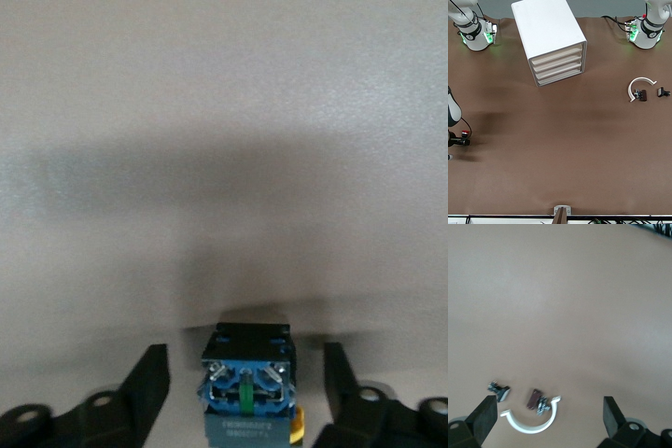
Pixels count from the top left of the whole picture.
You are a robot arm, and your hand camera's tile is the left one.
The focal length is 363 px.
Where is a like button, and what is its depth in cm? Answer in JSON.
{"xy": [247, 388], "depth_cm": 12.7}
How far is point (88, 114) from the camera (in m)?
0.138
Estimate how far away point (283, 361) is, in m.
0.127
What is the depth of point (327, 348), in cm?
14.7
